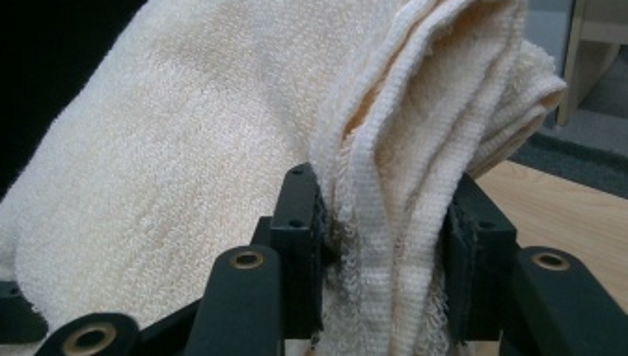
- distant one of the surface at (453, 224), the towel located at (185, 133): the towel located at (185, 133)
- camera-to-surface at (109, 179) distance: 104 millimetres
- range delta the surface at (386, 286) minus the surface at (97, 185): -32 millimetres
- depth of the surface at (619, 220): 373 millimetres
